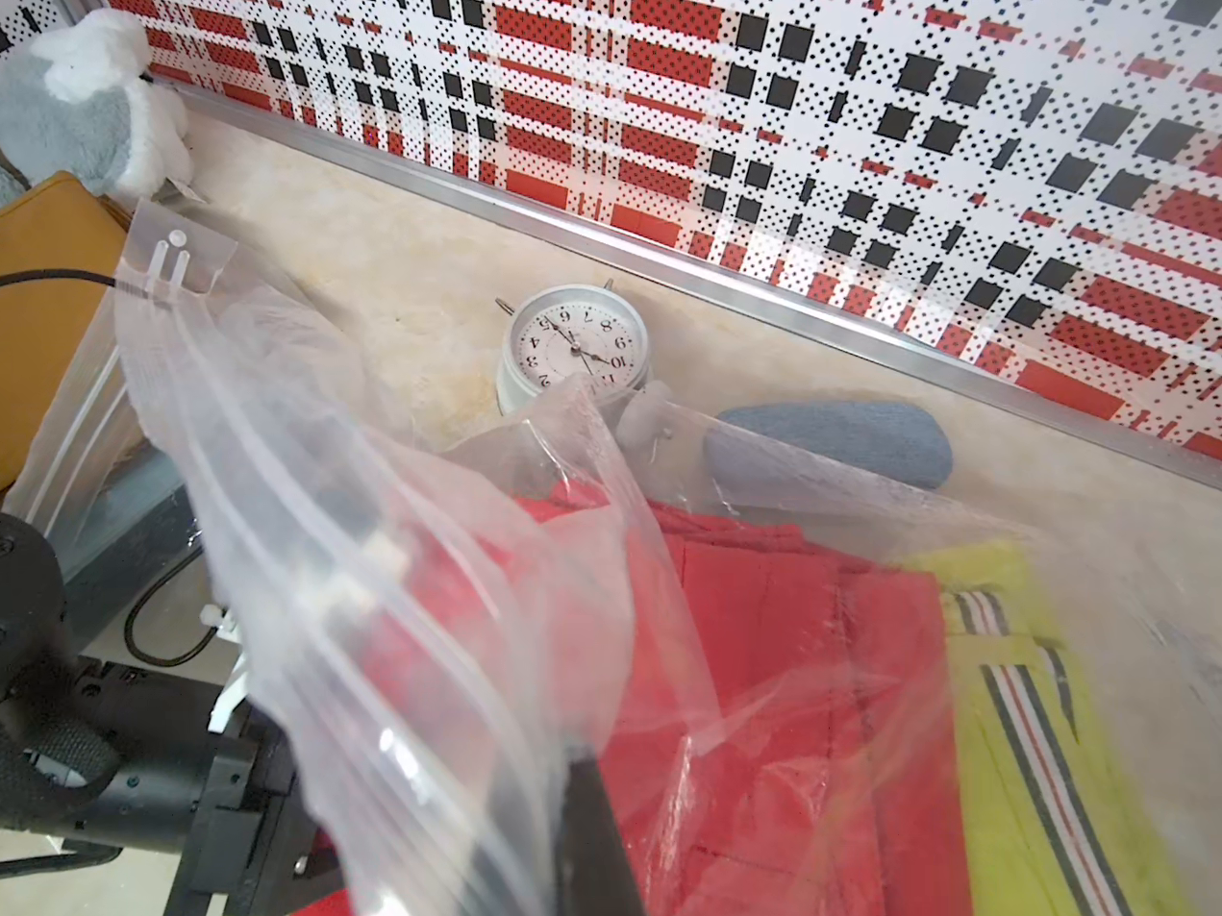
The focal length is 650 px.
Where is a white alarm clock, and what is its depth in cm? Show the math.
Pixel: (575, 333)
Opposite edges: (502, 356), (645, 327)
Apparent size = √((645 − 502)² + (356 − 327)²) = 146 px
True size ≈ 10.5 cm
Distance from the camera = focal length × true size ÷ apparent size = 650 × 10.5 ÷ 146 = 46.7 cm
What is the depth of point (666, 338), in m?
0.54
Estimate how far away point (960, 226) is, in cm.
46.6
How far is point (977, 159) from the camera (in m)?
0.43
